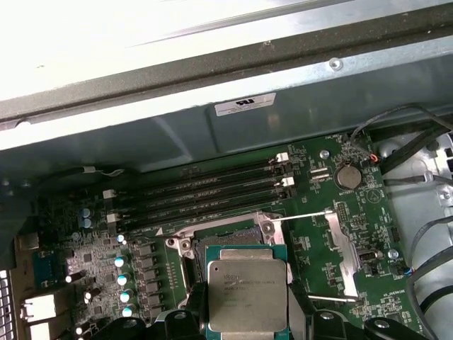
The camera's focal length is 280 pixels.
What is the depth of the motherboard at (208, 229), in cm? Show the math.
Real size ≈ 30.4 cm
Opposite edges: (39, 226), (397, 233)
Size in the image = sqrt((397 - 39)^2 + (233 - 226)^2) = 358 px
Depth = focal length * real size / size in the image = 280 * 30.4 / 358 = 23.8 cm
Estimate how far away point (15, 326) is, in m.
0.20
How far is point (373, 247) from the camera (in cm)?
23.5
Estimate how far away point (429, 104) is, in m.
0.21
